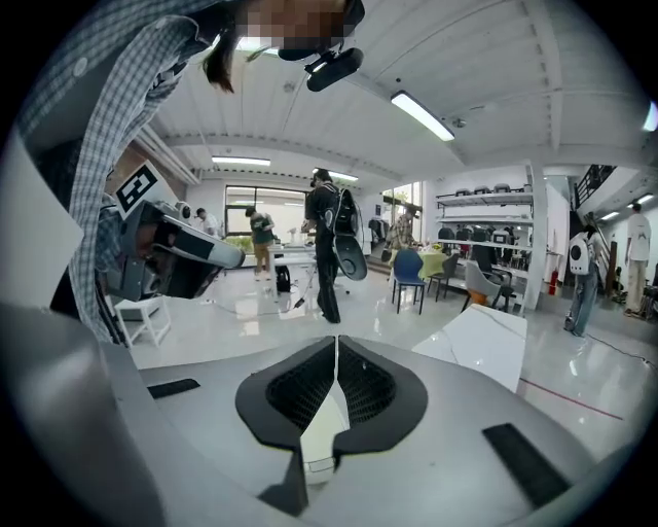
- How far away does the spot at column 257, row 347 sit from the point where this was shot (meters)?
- 1.21 m
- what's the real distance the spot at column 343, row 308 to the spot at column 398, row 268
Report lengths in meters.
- 0.99 m
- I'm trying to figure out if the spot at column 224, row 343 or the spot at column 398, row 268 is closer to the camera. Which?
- the spot at column 224, row 343
